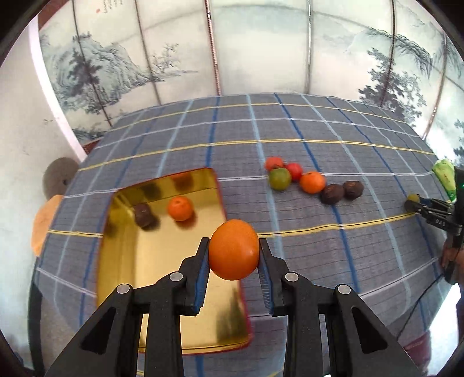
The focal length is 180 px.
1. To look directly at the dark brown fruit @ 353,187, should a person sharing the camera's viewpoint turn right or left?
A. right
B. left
A. right
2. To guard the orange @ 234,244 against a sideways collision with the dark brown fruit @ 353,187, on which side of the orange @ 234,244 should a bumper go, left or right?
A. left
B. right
B. right
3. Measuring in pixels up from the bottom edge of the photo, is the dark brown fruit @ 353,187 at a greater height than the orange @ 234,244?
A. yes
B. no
A. yes
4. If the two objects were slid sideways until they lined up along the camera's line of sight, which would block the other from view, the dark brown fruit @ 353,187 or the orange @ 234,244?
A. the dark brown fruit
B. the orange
B. the orange
